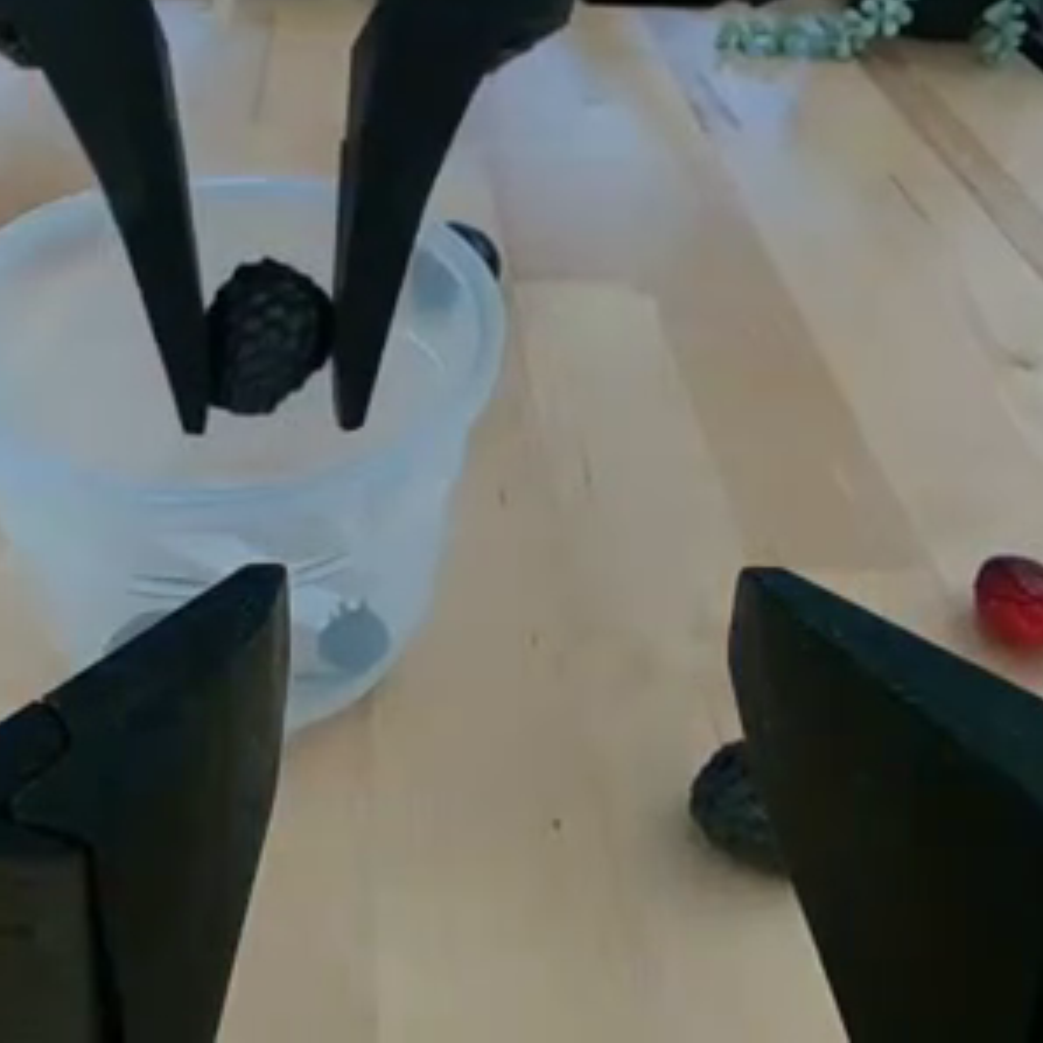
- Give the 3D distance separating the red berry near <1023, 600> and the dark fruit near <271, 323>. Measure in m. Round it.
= 0.19
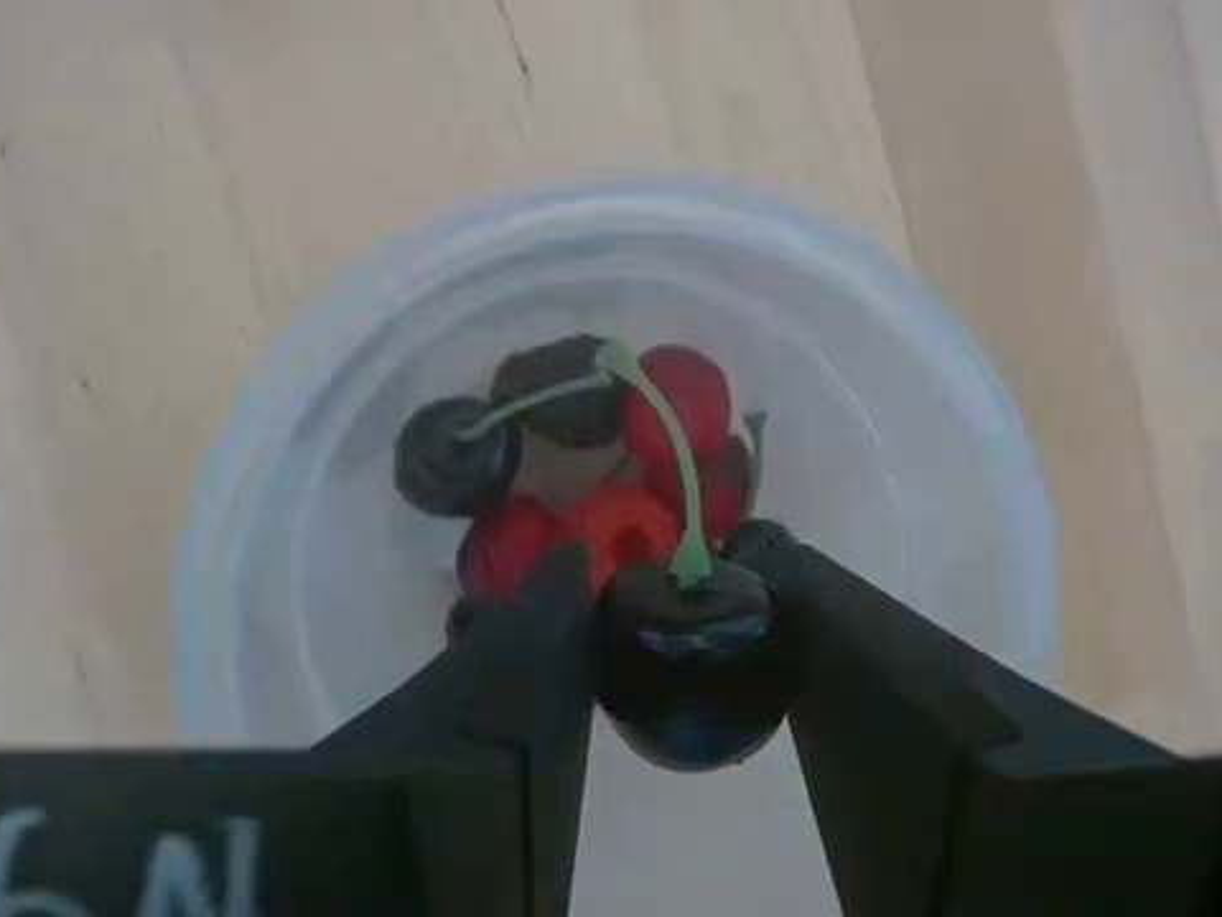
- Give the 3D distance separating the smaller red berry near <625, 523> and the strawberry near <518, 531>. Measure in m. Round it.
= 0.02
